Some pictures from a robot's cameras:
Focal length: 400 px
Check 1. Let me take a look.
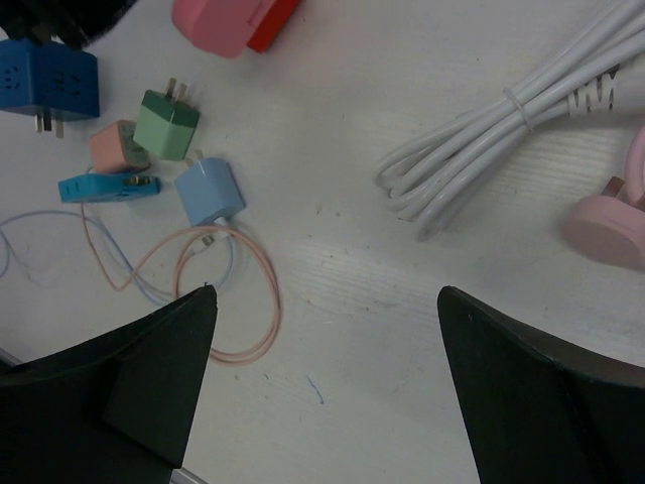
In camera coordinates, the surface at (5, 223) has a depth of forty-eight centimetres.
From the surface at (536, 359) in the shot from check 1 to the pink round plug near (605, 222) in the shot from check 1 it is thirteen centimetres.
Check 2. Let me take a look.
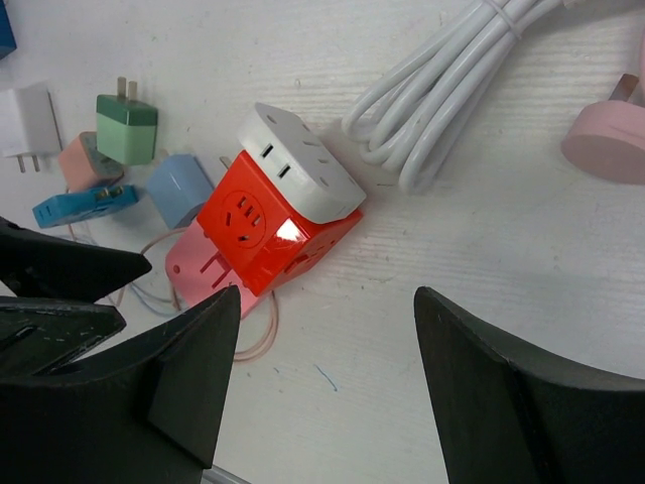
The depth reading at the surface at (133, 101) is thirty centimetres.
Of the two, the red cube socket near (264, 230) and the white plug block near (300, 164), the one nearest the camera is the white plug block.
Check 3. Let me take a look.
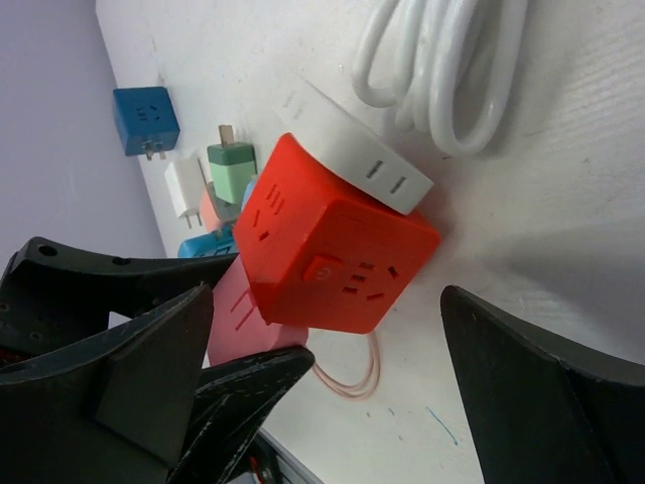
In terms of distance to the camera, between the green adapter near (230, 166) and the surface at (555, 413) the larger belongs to the green adapter near (230, 166).
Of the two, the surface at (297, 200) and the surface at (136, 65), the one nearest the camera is the surface at (297, 200).
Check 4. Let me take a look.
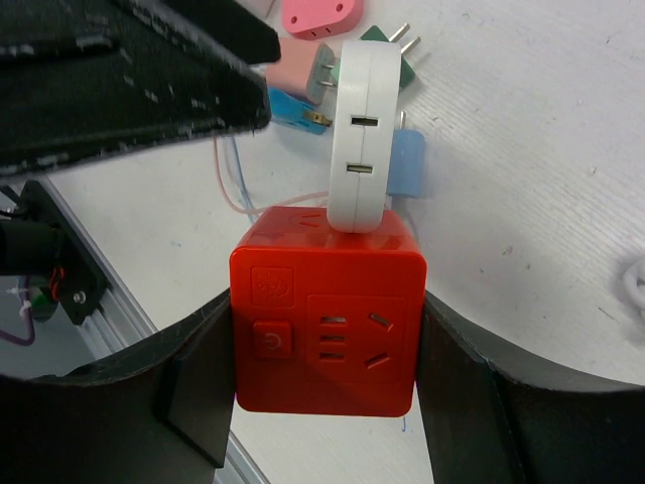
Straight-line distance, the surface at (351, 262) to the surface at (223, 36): twelve centimetres.
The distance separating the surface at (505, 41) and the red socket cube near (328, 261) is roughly twenty-two centimetres.
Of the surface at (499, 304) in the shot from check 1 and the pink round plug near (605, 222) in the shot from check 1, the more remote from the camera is the surface at (499, 304) in the shot from check 1.
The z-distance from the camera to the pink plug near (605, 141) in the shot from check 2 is fourteen centimetres.
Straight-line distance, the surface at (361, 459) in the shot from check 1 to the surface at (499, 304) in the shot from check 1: fifteen centimetres.
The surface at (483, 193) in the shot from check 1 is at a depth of twenty-three centimetres.
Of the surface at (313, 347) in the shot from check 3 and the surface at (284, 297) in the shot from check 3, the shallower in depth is the surface at (284, 297) in the shot from check 3.
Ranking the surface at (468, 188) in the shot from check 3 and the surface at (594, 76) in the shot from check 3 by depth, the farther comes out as the surface at (468, 188) in the shot from check 3.
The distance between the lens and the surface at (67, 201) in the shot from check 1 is thirty-two centimetres.
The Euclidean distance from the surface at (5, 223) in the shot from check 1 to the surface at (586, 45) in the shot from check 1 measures sixty centimetres.
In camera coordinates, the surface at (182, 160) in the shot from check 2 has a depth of twenty-eight centimetres.
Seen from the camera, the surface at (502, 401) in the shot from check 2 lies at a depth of seven centimetres.
